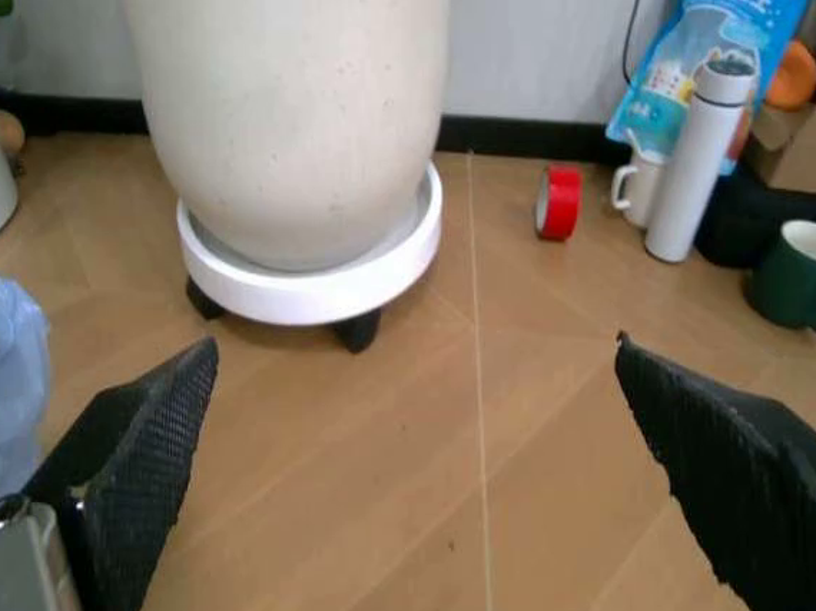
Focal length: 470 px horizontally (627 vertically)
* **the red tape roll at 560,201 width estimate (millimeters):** 66
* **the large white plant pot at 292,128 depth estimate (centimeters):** 46.3
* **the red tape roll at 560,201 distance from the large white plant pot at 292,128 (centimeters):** 47.6
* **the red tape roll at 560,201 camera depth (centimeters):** 74.1
